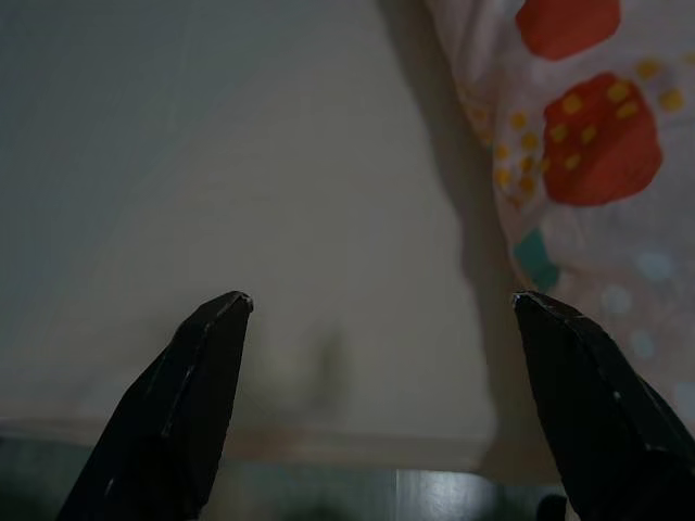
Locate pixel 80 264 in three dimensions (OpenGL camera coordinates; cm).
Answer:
(-21.5, -0.5, -35.3)

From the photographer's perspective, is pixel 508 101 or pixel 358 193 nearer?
pixel 508 101

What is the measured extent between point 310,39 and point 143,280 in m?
0.272

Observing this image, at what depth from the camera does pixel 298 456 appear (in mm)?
295

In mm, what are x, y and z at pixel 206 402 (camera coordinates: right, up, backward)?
(-26, -26, -81)

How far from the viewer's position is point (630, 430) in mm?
67

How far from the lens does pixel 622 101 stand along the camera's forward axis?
209 mm

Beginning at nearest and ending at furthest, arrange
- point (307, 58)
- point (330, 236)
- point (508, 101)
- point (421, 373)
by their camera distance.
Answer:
point (508, 101) → point (421, 373) → point (330, 236) → point (307, 58)

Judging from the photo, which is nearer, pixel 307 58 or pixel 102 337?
pixel 102 337

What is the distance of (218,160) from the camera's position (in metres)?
0.379

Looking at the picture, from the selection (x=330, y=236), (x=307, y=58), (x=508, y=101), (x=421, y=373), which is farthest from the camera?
(x=307, y=58)

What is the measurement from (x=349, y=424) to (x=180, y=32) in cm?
41.9

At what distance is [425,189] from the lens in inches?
13.42

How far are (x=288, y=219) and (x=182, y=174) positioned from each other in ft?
0.353

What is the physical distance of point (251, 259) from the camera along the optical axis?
33.5 centimetres

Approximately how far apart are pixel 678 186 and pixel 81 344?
38.0 cm

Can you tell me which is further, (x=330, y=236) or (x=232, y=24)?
(x=232, y=24)

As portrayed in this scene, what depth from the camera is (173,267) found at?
341mm

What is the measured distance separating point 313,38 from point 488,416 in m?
0.366

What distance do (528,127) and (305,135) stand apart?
19.6 cm

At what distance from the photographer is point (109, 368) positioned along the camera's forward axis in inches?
12.58

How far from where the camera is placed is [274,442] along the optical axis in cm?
29.2

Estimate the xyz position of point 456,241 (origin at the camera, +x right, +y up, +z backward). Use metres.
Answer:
(0.077, 0.012, -0.320)
